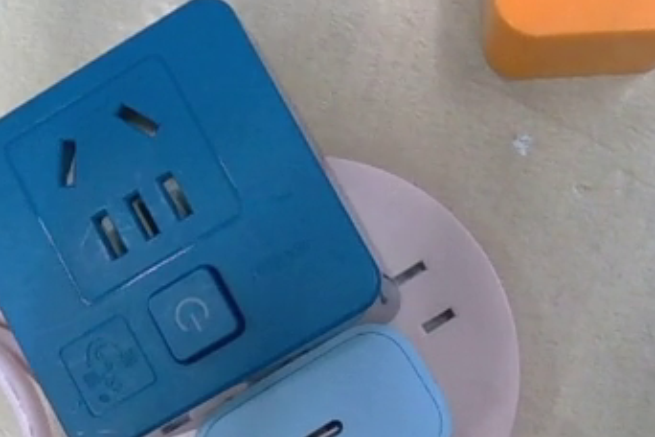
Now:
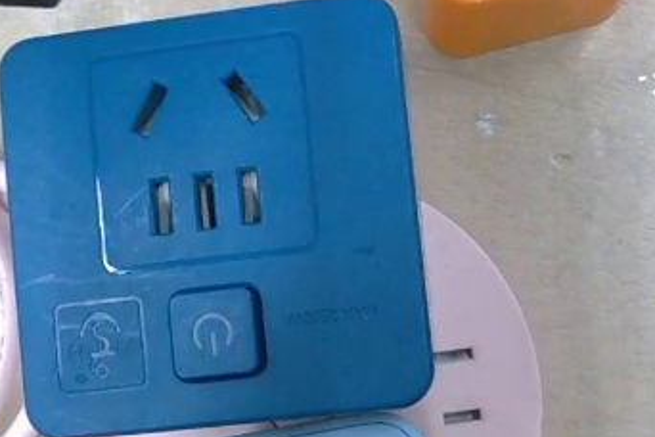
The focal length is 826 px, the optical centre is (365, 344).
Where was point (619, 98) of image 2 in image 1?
[647, 145]
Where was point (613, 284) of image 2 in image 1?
[606, 313]
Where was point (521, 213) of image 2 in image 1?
[536, 232]
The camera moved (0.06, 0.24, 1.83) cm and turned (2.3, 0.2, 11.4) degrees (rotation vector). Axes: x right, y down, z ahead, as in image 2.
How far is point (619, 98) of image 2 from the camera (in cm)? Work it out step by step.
In image 1: (647, 145)
Lens distortion: small
Without the rotation = (647, 145) rotated by (-2.3, -0.2, -11.4) degrees = (600, 129)
Shift in y = 129 − 98 = 31 px
Pixels from centre = 129 − 344 = -215 px
Depth = (focal length × move down − pixels from centre × move ahead) / shift = (826 × 0.24 − (-215) × 1.83) / 31 = (198.24 − (-393.45)) / 31 = 591.69 / 31 = 19.1 cm
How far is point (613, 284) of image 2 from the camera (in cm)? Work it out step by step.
In image 1: (606, 313)
Lens distortion: small
Without the rotation = (606, 313) rotated by (-2.3, -0.2, -11.4) degrees = (595, 299)
Shift in x = 595 − 613 = -18 px
Pixels from centre = 595 − 365 = 230 px
Depth = (focal length × move right − pixels from centre × move ahead) / shift = (826 × 0.06 − 230 × 1.83) / (-18) = (49.56 − 420.9) / (-18) = -371.34 / (-18) = 20.6 cm
